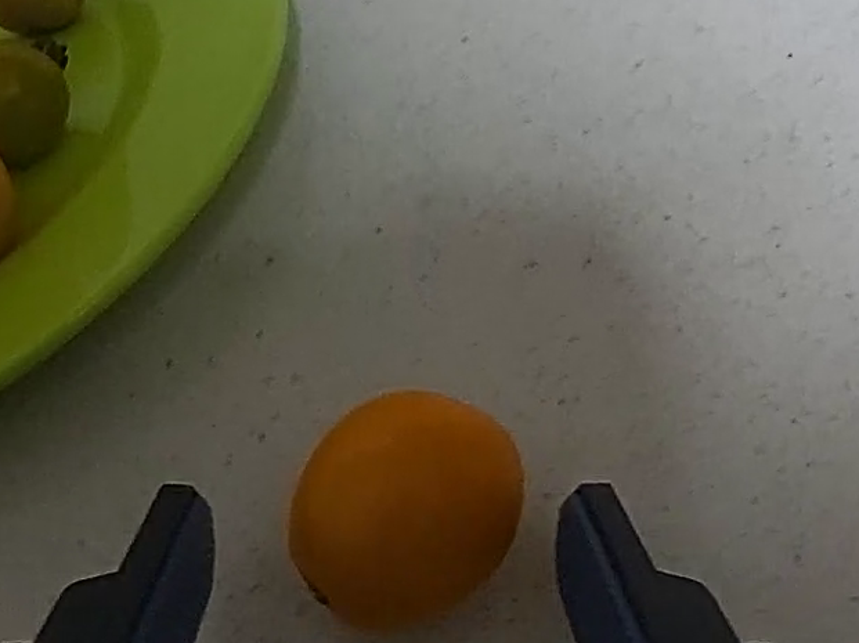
> I need the width of the orange at <408, 527>.
approximately 1.4 in
> Where along the depth axis is the green plate at <166, 181>, counting from the camera?
approximately 6.4 in
> what's the real distance the green plate at <166, 181> to the orange at <408, 527>
approximately 3.4 in
